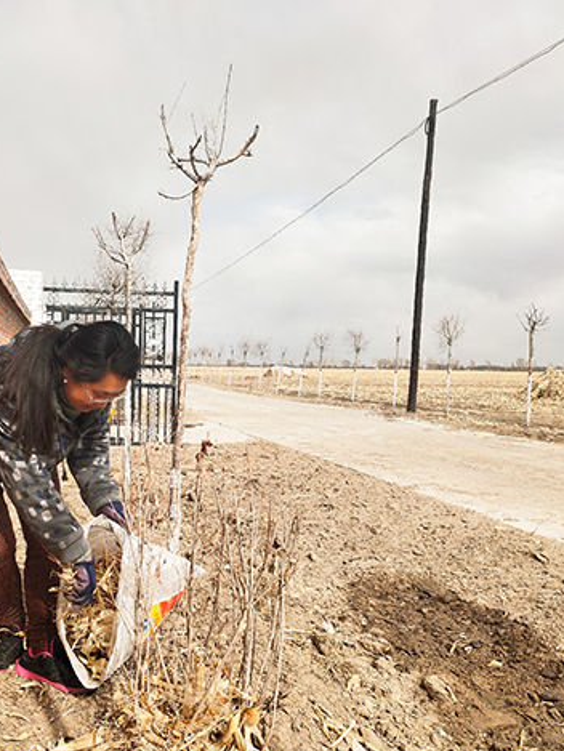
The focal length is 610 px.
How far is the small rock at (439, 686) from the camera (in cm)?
295.5
